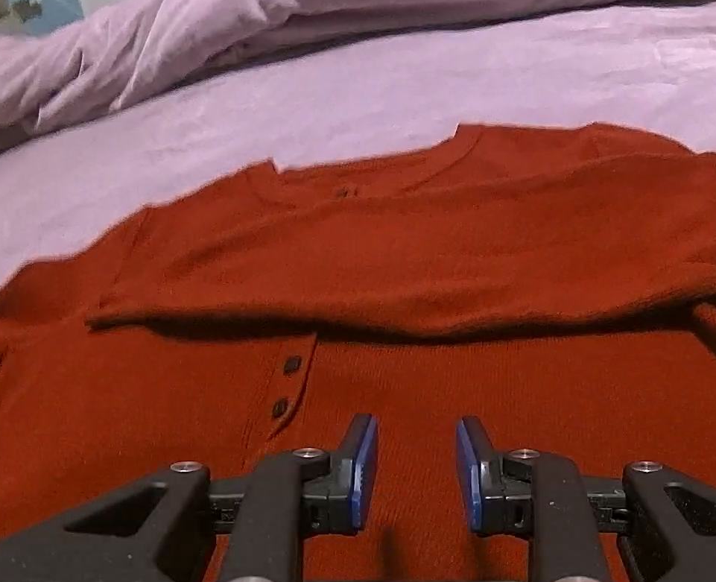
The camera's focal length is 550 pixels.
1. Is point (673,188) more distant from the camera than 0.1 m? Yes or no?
yes
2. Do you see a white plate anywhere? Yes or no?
no
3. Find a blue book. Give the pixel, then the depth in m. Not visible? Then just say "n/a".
n/a
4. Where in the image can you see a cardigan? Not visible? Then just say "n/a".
(407,270)
